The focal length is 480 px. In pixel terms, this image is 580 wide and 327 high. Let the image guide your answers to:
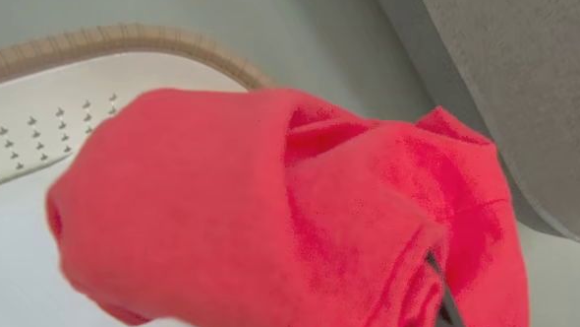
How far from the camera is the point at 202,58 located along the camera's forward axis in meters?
0.23

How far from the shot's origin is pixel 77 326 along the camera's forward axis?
0.28 meters

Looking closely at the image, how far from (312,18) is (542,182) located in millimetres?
246

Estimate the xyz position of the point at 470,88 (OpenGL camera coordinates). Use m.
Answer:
(0.135, 0.057, -0.349)

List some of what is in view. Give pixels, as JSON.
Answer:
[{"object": "plain red garment", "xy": [261, 212]}]

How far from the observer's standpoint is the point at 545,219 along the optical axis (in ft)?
1.16

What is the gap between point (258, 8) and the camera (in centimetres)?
42.7

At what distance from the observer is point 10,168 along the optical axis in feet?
0.82

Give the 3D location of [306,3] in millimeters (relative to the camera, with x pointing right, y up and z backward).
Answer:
(17, 142, -446)

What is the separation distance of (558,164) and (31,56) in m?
0.31

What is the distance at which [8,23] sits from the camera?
0.35m

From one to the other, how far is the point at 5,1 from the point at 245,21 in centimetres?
16.2

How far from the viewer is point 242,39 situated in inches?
16.30

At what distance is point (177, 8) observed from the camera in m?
0.40
